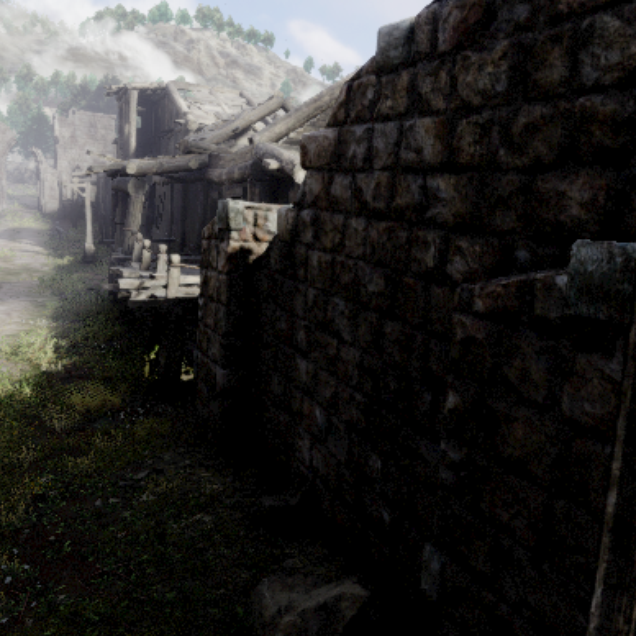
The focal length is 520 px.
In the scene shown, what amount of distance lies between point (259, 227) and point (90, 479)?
3908 millimetres

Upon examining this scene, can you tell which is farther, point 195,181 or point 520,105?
point 195,181

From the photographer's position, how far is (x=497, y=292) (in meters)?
3.17

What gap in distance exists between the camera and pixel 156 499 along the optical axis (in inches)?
242

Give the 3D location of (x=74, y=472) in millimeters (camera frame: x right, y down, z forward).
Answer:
(-3173, 2005, 6927)

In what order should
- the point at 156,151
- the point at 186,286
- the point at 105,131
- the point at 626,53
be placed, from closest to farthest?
the point at 626,53
the point at 186,286
the point at 156,151
the point at 105,131

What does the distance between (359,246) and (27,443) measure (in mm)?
5756

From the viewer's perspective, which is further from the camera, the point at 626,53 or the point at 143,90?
the point at 143,90

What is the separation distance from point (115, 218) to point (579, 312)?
19.3 metres

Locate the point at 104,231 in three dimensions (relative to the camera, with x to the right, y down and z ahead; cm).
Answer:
(-1716, -699, 4209)

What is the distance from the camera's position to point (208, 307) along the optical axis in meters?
7.81

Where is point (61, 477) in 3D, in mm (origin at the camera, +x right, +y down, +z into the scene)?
(-3309, 2048, 6859)

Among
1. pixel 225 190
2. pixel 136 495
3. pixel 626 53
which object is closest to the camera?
pixel 626 53

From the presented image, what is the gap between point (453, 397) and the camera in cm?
359

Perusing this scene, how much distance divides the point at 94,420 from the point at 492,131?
7.71 m

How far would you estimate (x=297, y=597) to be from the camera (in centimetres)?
466

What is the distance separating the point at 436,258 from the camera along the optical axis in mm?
4008

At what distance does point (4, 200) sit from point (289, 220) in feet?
196

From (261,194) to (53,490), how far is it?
25.4 ft

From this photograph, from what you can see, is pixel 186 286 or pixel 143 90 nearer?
pixel 186 286

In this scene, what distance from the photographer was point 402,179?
4.30 m

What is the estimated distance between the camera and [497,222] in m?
3.48

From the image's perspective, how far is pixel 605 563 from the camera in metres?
0.72
